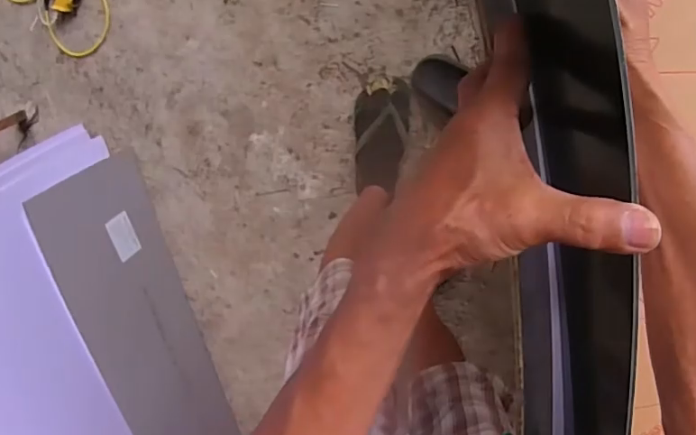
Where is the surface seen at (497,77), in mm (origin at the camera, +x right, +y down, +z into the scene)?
(77, -76, 280)

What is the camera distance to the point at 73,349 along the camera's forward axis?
94.4 cm

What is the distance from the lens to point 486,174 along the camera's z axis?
0.837 ft

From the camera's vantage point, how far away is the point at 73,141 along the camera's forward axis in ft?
3.60

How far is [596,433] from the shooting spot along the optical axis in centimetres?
52.8

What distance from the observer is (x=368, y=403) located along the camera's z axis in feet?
0.96

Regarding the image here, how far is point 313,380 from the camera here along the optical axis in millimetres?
283

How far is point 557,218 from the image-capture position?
231 millimetres

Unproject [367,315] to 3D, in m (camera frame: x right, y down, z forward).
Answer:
(0.010, 0.049, 0.274)

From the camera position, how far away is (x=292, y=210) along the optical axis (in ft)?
3.98

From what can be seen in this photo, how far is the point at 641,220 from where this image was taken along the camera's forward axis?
21.7 cm

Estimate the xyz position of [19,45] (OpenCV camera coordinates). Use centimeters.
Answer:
(-74.8, -45.1, 110.1)
